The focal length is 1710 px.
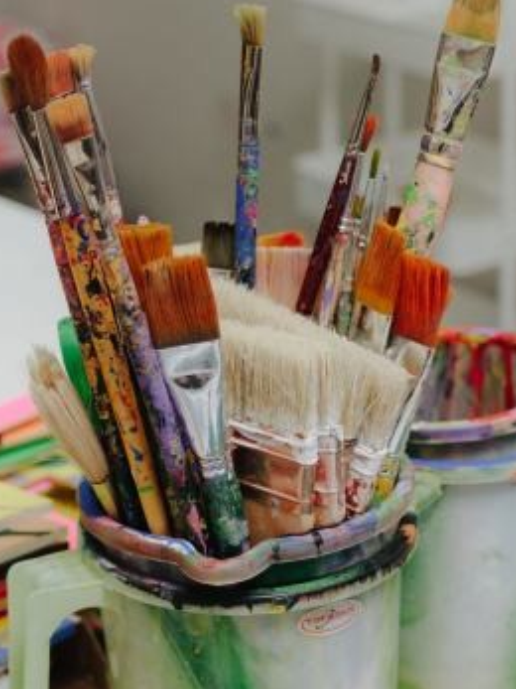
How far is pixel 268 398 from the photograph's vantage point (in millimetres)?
728

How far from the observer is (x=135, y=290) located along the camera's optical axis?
0.73m

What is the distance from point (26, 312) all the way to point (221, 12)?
179 cm

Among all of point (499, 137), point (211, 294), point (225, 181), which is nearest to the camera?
point (211, 294)

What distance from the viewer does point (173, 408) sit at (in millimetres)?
734

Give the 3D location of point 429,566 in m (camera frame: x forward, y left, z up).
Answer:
(0.87, -0.09, -0.11)

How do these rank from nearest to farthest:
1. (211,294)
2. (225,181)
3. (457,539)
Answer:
(211,294) < (457,539) < (225,181)

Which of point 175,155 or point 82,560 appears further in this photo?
point 175,155

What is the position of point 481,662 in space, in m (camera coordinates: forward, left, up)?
(0.89, -0.12, -0.16)

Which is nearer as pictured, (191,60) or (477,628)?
(477,628)

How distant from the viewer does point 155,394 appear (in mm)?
733

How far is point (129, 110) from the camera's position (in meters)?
3.47

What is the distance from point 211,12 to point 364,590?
2550 mm

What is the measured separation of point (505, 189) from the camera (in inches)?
89.5

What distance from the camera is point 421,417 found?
995 millimetres

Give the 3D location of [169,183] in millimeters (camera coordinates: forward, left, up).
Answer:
(3427, 177, 323)

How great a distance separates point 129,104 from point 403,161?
1.11 m

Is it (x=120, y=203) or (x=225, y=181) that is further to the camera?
(x=225, y=181)

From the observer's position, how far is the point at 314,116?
2966mm

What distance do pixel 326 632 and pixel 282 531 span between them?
0.05 meters

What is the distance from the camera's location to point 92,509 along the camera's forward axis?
77 cm

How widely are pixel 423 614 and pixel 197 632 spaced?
17cm

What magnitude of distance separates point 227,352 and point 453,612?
0.74 ft
